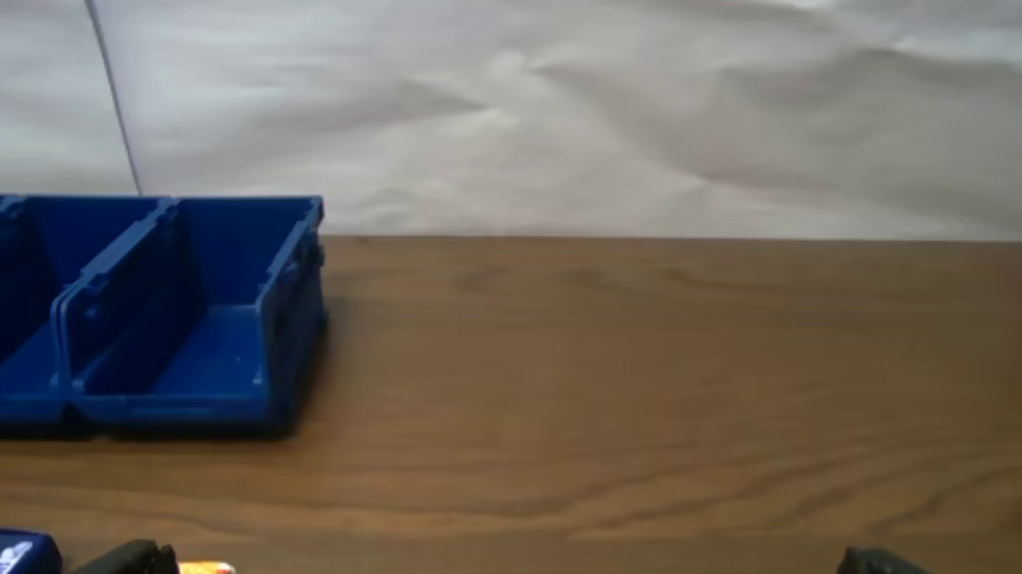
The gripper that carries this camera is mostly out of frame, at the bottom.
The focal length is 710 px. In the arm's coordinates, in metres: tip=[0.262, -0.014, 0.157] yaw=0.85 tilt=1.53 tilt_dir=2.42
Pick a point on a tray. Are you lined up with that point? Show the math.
Tray: at (195, 308)
Where the gripper would land if lowered vertically: below the image
Offset right in the image: about -0.213 m
Offset up in the image: about 0.338 m
Image right, in the arm's axes = (cos(yaw), sin(yaw)) = (cos(0.85), sin(0.85)) = (0.660, 0.751)
Image up, in the arm's axes = (-sin(yaw), cos(yaw)) = (-0.751, 0.660)
Move = offset right * image right + offset up * image up = -0.213 * (0.660, 0.751) + 0.338 * (-0.751, 0.660) = (-0.394, 0.063) m
Goal = tip + move = (0.262, -0.014) + (-0.394, 0.063) = (-0.132, 0.049) m
Length of the move = sqrt((-0.394)^2 + 0.063^2) = 0.399 m
Lined up (within 0.02 m)? 0.399 >= 0.02, so no
